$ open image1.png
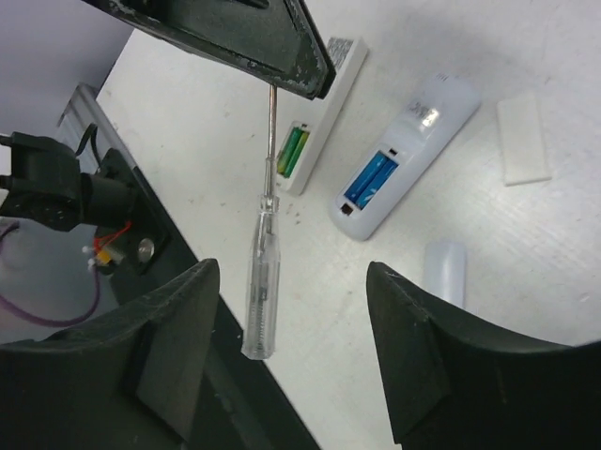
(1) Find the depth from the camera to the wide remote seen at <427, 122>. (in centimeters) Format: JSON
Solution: {"estimate_cm": 26.7}
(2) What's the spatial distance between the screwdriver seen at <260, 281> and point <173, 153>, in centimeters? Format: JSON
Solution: {"estimate_cm": 35.8}
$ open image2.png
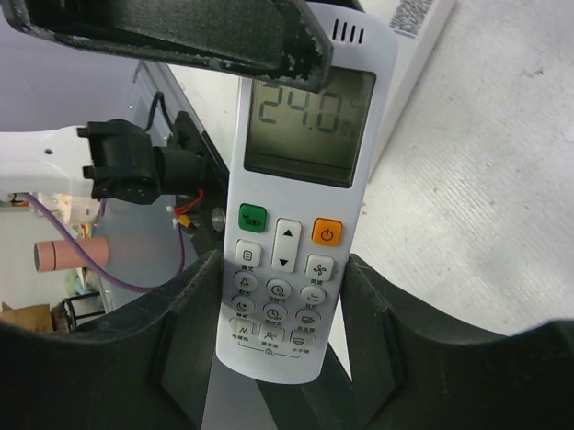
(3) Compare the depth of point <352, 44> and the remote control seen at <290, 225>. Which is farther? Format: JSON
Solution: {"estimate": "remote control seen at <290, 225>"}
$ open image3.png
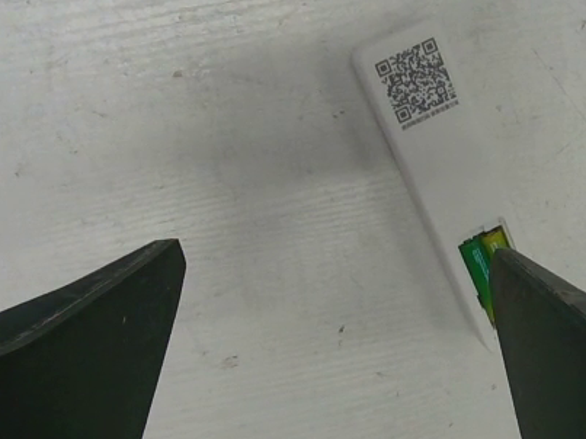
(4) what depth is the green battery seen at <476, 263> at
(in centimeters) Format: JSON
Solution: {"estimate_cm": 24.1}
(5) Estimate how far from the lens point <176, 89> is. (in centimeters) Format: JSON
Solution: {"estimate_cm": 23.1}
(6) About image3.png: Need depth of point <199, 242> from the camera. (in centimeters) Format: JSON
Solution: {"estimate_cm": 25.1}
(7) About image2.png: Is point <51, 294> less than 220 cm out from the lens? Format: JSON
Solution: {"estimate": false}
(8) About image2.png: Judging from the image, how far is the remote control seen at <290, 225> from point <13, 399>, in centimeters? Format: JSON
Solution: {"estimate_cm": 9.1}
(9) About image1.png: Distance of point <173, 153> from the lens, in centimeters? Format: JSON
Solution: {"estimate_cm": 46.4}
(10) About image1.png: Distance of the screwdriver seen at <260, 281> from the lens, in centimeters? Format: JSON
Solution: {"estimate_cm": 15.4}
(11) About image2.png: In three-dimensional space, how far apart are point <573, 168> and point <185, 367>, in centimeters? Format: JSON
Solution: {"estimate_cm": 22.9}
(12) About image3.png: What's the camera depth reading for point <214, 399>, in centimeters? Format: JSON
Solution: {"estimate_cm": 27.5}
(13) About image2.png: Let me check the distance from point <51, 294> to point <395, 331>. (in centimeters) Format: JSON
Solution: {"estimate_cm": 339.0}
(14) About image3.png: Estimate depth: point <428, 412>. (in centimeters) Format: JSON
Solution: {"estimate_cm": 28.6}
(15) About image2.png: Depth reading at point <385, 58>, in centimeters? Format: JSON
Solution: {"estimate_cm": 10.4}
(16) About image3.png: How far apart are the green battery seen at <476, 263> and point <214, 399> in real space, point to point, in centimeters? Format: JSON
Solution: {"estimate_cm": 13.6}
